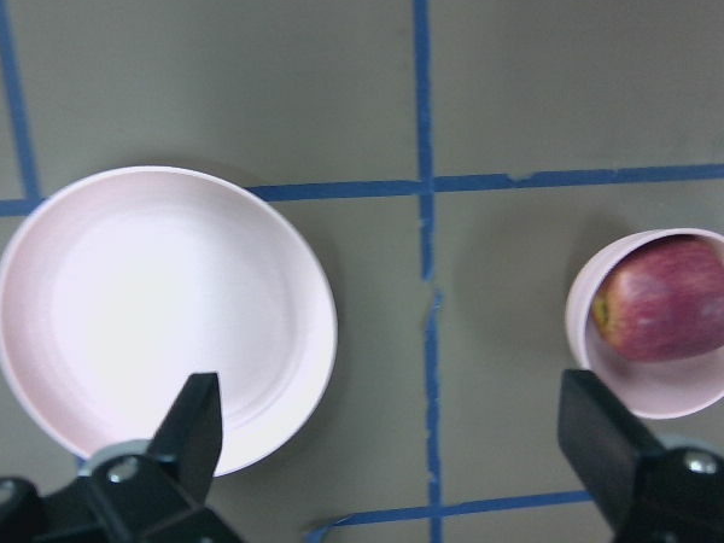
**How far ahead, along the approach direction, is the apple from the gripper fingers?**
about 15.5 centimeters

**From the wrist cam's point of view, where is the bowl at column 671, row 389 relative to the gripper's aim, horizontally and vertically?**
19.3 centimeters right, 9.1 centimeters down

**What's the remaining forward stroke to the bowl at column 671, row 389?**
about 19.4 centimeters

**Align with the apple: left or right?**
right

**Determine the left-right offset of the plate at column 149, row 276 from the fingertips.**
13.9 centimeters left

